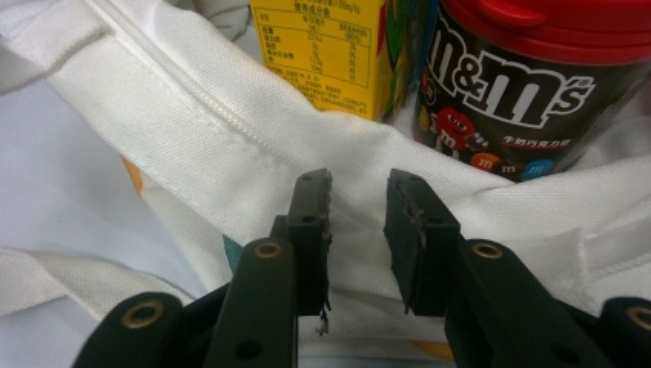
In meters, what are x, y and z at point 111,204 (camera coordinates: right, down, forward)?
(-0.087, 0.008, 0.135)

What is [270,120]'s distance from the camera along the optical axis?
10.7 cm

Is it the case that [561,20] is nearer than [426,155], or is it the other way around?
[561,20]

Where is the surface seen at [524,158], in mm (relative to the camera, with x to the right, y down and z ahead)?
(63, -8, 104)

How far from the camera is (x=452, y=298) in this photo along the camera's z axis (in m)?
0.07

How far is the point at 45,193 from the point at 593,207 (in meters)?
0.21

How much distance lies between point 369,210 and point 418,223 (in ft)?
0.10

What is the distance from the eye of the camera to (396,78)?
0.13m

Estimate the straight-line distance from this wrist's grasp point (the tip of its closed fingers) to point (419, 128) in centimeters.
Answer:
4.4

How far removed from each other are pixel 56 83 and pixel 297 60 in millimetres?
82

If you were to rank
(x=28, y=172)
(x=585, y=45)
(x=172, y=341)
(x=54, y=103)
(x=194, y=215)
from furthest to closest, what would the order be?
(x=54, y=103)
(x=28, y=172)
(x=194, y=215)
(x=585, y=45)
(x=172, y=341)

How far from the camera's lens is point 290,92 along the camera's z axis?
0.345ft

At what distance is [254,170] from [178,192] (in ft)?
0.08

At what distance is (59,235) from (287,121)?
0.10 m

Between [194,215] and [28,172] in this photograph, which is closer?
[194,215]

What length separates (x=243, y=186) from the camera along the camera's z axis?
0.11 meters

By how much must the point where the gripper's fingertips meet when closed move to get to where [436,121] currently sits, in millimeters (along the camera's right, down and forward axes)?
(29, -30, 0)

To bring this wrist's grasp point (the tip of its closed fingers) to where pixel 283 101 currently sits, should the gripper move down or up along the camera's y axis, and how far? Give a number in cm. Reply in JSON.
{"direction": "up", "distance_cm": 3.4}

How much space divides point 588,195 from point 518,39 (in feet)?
0.19

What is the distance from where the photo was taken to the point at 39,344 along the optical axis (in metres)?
0.10

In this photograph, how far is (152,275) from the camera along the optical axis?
0.380ft

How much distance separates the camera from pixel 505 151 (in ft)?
0.34

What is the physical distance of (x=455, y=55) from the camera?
0.09 m

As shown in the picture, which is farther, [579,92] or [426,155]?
[426,155]

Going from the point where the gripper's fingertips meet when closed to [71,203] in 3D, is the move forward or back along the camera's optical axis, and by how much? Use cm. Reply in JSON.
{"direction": "forward", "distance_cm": 2.4}

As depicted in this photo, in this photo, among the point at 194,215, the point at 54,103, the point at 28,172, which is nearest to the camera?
the point at 194,215

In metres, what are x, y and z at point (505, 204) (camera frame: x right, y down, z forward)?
(0.055, 0.006, 0.100)
